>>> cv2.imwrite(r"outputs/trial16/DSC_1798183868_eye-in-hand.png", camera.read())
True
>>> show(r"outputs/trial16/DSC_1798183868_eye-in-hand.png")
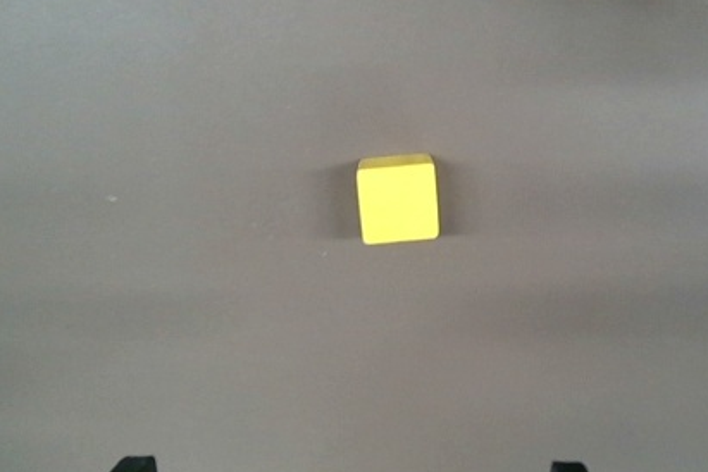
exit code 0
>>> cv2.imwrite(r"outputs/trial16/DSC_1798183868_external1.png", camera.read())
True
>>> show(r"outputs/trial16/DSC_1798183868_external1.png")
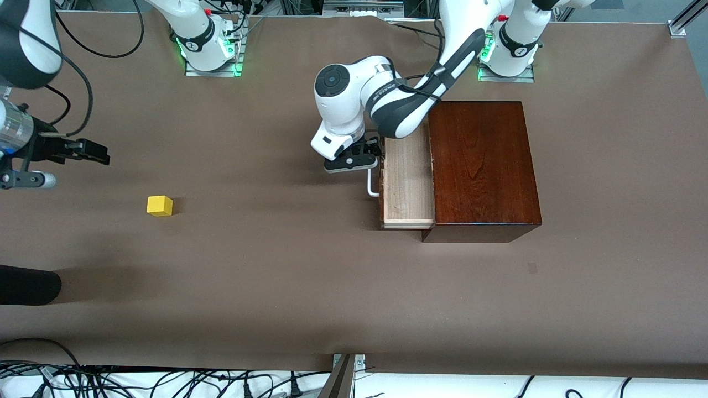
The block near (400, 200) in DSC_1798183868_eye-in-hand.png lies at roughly 0.425 m from the camera.
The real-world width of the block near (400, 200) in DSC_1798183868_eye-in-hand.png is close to 0.055 m.
